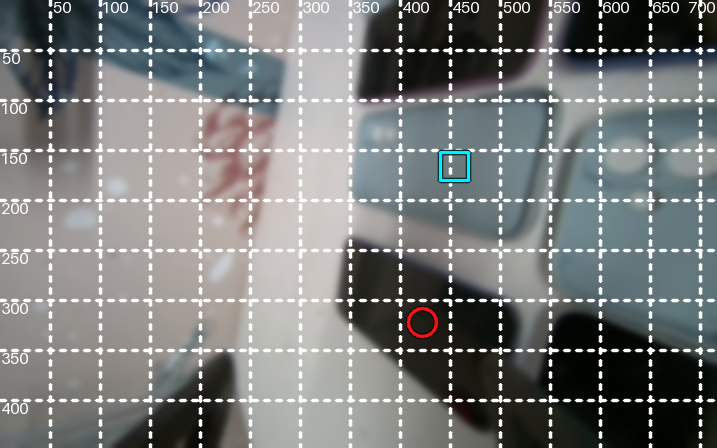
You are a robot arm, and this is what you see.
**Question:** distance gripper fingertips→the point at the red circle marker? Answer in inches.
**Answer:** 3.5

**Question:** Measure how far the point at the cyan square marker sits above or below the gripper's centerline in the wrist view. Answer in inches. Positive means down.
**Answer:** -1.6

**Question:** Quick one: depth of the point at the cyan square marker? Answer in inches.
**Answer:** 6.5

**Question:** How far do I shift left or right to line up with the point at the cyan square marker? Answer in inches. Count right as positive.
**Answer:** 2.5

